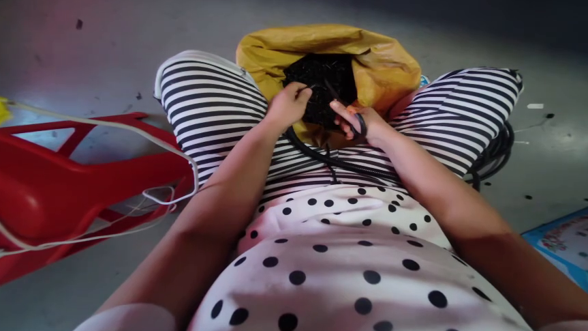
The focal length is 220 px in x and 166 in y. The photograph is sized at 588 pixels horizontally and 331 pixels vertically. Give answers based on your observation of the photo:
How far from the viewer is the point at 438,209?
0.297 meters

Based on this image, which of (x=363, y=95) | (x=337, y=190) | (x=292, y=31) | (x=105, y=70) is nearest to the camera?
(x=337, y=190)

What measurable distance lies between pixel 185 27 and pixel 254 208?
0.891 m

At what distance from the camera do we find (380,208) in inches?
10.58

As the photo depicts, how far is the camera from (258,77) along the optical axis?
0.525 meters

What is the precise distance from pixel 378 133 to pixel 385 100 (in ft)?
0.810

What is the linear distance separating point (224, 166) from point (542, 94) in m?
1.287

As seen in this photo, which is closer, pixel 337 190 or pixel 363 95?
pixel 337 190

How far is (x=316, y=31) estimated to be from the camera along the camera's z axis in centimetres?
45.6

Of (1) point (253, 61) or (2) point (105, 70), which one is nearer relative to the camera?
(1) point (253, 61)

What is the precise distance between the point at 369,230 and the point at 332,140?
0.399m

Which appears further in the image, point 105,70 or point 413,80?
point 105,70

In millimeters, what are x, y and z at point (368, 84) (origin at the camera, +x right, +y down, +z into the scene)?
(207, -297, 544)

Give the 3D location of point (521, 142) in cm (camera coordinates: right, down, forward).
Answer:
(98.0, -12.1, 79.6)

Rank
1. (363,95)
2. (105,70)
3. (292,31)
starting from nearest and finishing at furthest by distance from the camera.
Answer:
(292,31) < (363,95) < (105,70)

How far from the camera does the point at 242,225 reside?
0.321 meters

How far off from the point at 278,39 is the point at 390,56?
29.8 centimetres

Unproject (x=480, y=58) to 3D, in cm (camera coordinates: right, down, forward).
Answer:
(75.1, -55.6, 68.8)

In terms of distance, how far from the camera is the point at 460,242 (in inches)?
11.26

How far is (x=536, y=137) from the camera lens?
0.798 meters

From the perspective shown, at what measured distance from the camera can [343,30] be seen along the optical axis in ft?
1.475

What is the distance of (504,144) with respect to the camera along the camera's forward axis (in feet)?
2.546

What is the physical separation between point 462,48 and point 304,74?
2.189 ft
